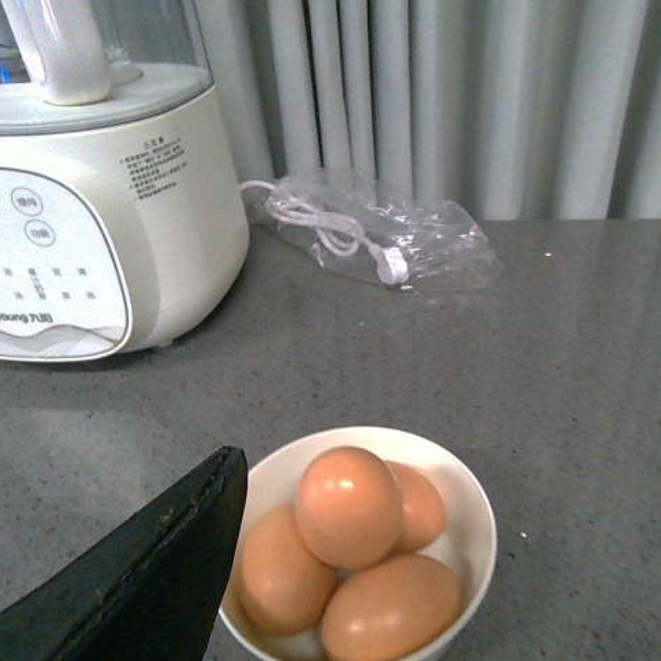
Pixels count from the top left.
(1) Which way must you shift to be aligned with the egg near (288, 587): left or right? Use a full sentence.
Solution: With the gripper as reference, the egg near (288, 587) sits to the left.
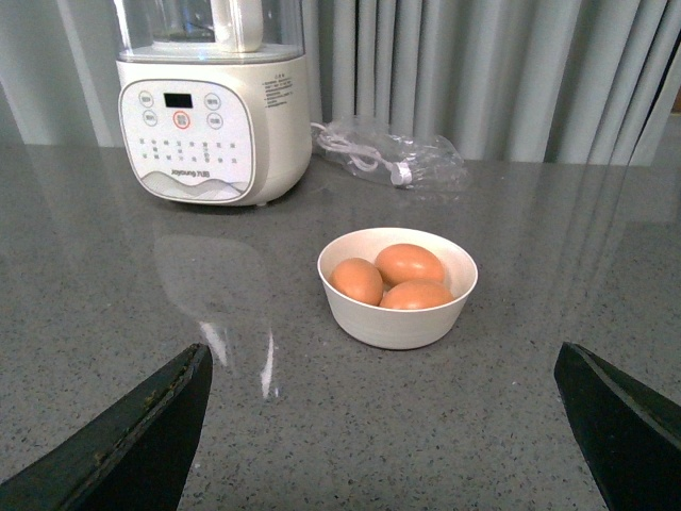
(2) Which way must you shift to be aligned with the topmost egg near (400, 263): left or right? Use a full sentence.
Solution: With the gripper as reference, the topmost egg near (400, 263) sits to the right.
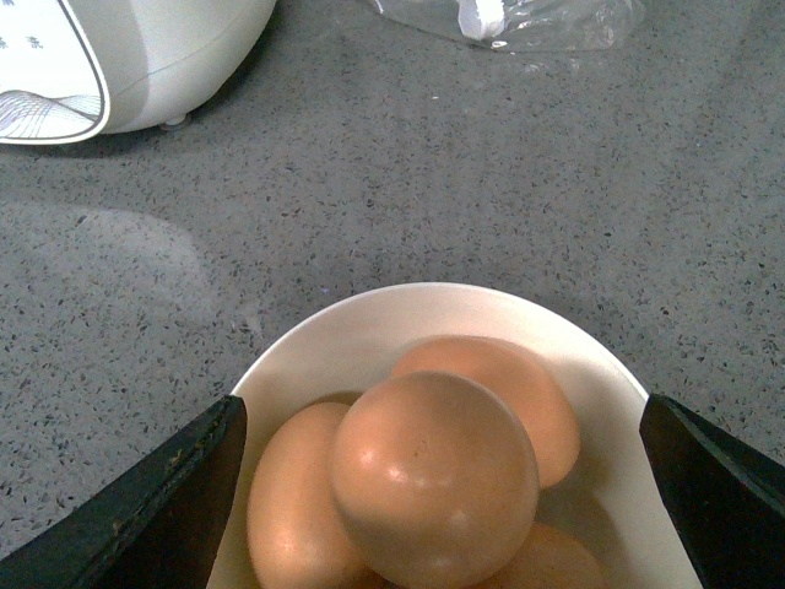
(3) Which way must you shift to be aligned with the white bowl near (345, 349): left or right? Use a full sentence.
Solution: With the gripper as reference, the white bowl near (345, 349) sits to the left.
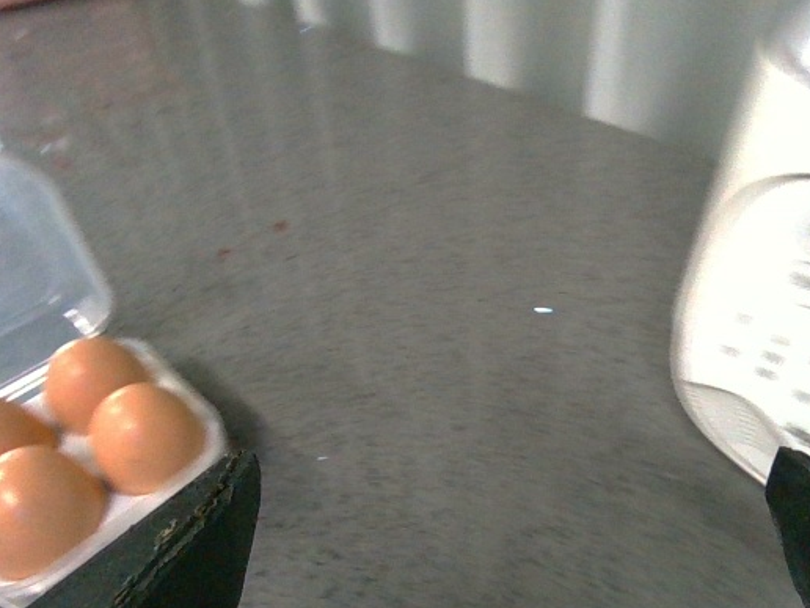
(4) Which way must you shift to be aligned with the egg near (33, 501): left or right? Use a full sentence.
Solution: With the gripper as reference, the egg near (33, 501) sits to the left.
